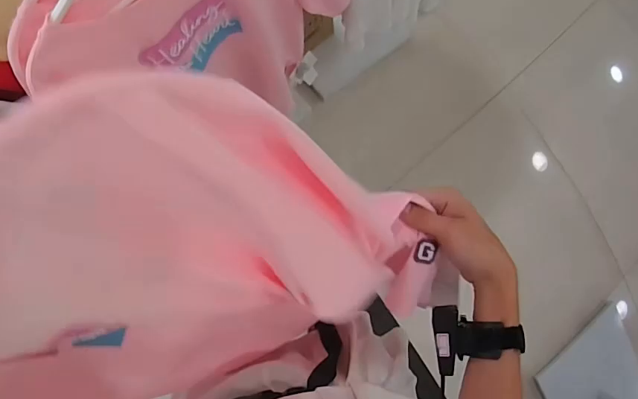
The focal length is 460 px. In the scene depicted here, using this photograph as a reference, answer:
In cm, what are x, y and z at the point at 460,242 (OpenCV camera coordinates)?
(13.2, 3.6, 40.6)

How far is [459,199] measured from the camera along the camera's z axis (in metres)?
0.432

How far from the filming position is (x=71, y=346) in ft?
1.178

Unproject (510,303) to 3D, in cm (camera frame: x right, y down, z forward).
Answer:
(19.0, 9.0, 40.5)

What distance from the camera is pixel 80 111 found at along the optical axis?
0.170 meters

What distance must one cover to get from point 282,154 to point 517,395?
32.5 cm

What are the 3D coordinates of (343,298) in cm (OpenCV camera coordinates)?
(2.1, 7.7, 35.9)

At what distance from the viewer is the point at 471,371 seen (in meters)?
0.419

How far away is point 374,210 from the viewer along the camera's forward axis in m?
0.406

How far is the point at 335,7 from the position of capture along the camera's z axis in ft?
2.242

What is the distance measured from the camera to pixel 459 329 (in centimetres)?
43.5

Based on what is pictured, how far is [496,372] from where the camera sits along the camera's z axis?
1.298 ft

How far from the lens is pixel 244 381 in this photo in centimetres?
43.5
